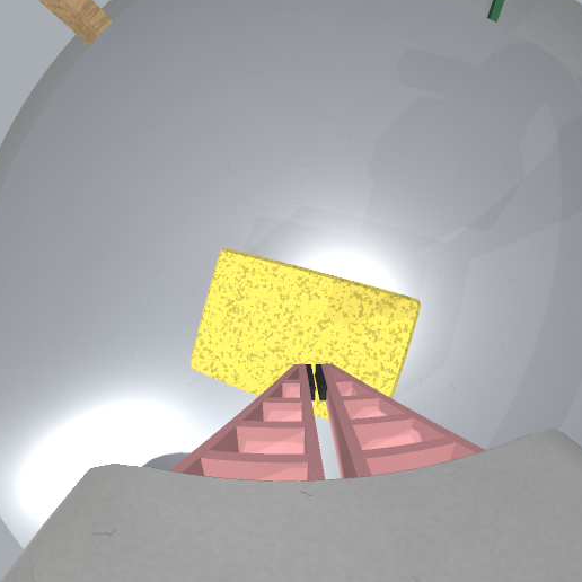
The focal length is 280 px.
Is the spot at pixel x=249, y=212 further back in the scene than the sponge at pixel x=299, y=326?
yes
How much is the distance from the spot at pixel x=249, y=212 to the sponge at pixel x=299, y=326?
About 8.4 cm.
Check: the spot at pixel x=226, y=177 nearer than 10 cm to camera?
no
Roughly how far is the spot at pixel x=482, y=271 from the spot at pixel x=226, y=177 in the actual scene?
Just about 17.8 cm.
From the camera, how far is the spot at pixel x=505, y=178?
Depth: 14.3 cm.
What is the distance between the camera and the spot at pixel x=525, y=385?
It's about 13.2 cm away.
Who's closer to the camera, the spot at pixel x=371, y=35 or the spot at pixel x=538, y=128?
The spot at pixel x=538, y=128 is in front.
